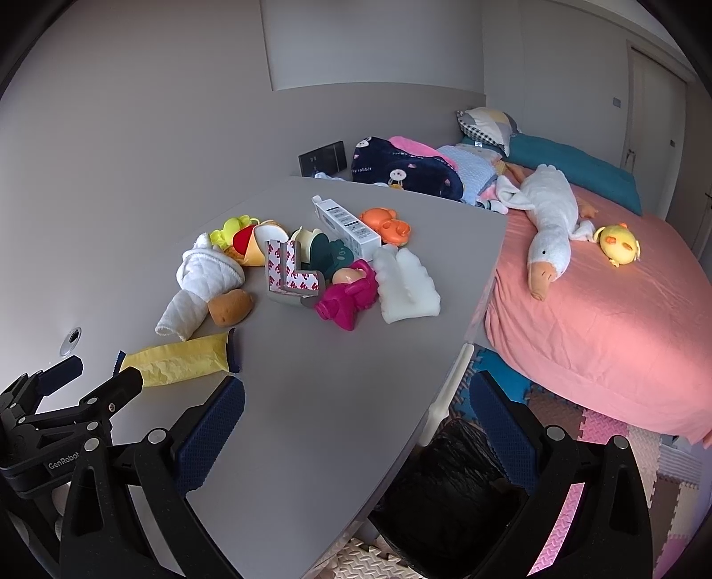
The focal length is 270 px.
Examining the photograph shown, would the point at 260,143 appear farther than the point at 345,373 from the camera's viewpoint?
Yes

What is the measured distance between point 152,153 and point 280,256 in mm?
349

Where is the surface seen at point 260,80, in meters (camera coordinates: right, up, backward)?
(-0.203, 0.462, -0.411)

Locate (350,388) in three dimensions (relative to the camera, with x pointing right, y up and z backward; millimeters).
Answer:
(-5, -67, -199)

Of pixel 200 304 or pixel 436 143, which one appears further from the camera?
pixel 436 143

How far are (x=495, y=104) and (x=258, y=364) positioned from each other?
301.9 centimetres

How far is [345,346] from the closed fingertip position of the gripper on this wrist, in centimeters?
9.9

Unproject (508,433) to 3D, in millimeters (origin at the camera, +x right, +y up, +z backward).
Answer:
(50, -44, -72)

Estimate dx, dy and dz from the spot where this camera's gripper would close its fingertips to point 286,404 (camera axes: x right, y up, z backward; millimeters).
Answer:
(-54, -43, -63)

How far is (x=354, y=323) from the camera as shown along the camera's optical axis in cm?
24.6

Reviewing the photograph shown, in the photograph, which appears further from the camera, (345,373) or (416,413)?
(345,373)

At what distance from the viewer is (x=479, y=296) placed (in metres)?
0.26

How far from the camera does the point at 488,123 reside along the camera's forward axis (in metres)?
1.35

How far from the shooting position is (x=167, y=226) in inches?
15.88

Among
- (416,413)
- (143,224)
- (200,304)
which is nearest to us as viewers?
(416,413)

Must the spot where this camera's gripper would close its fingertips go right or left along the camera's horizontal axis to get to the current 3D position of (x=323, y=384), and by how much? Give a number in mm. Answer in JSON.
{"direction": "left", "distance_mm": 27}

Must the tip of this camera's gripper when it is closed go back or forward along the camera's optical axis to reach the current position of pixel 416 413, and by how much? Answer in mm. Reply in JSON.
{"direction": "forward", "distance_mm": 50}

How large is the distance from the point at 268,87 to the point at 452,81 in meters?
1.40

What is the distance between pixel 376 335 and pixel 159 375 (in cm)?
20.4

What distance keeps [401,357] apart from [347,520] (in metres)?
0.13

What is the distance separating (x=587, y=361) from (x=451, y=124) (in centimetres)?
146.6

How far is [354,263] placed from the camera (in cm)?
25.1

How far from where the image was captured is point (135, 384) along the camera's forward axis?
0.12 metres

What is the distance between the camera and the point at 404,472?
602 millimetres

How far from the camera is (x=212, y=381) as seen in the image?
20.8 cm

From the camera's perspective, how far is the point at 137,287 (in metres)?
0.33

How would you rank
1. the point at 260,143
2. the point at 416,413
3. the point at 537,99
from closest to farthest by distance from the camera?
the point at 416,413 → the point at 260,143 → the point at 537,99
